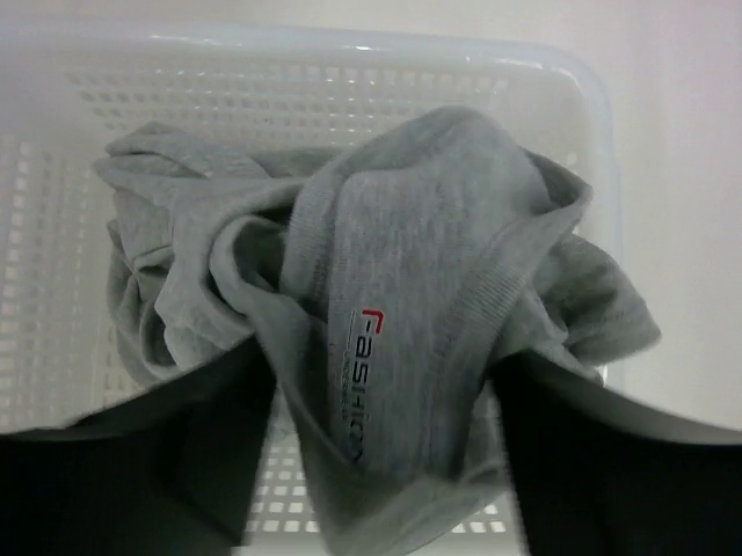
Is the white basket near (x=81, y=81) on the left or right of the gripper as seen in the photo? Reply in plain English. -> Aligning the TCP with the white basket near (x=81, y=81) requires a shift to the left.
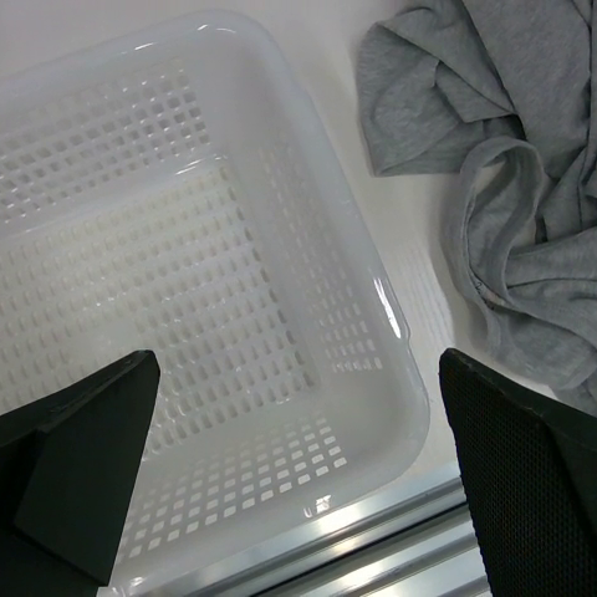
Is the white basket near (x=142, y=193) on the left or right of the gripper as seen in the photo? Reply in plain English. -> Aligning the TCP with the white basket near (x=142, y=193) requires a shift to the left.
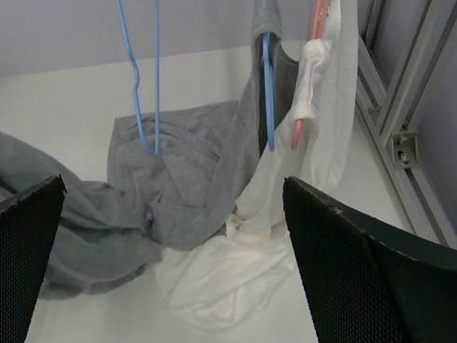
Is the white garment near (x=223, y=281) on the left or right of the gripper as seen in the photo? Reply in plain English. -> Aligning the TCP with the white garment near (x=223, y=281) requires a shift to the right.
